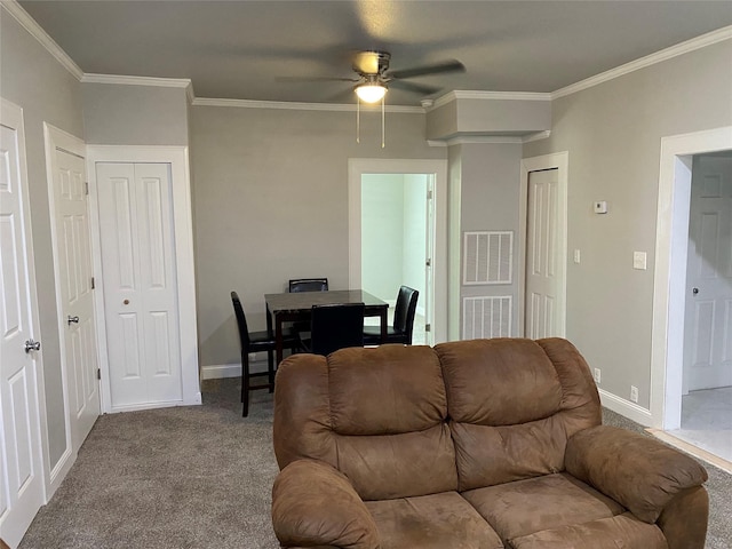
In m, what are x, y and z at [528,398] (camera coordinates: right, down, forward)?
(0.72, 0.55, 2.43)

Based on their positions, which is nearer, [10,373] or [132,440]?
[10,373]

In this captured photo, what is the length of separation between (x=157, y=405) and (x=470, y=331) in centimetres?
300

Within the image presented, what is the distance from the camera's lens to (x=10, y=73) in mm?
2631

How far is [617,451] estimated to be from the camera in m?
2.21

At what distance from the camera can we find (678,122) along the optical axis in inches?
141

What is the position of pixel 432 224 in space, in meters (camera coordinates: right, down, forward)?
(0.70, -0.52, 5.75)

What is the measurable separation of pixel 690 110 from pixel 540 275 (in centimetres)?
212

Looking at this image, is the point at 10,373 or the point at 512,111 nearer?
the point at 10,373

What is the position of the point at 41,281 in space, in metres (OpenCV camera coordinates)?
(-1.78, 0.04, 3.00)

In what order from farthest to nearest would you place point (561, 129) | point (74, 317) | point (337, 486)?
point (561, 129), point (74, 317), point (337, 486)

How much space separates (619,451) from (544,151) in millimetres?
3439

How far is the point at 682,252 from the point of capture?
369cm

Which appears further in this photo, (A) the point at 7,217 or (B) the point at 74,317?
(B) the point at 74,317

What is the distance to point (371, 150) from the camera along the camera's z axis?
5477 millimetres

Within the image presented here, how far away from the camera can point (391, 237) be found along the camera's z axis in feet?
28.1

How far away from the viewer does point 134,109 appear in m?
4.15

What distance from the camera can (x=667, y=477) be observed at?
78.2 inches

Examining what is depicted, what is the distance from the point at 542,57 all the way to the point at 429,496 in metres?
2.97

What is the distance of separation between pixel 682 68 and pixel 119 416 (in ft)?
15.4

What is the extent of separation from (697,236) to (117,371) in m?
4.87

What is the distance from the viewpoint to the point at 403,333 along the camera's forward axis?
15.2 ft

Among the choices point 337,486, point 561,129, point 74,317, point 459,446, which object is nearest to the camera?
point 337,486
